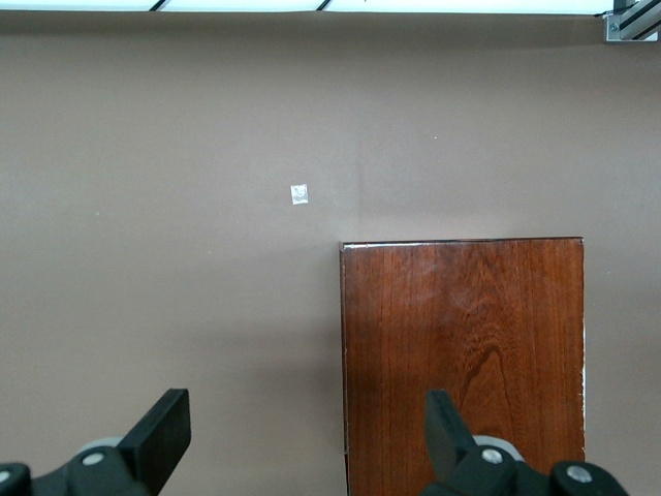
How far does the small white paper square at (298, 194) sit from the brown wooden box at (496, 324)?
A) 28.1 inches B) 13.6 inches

B)

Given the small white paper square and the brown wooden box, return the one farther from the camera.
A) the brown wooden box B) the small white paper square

B)

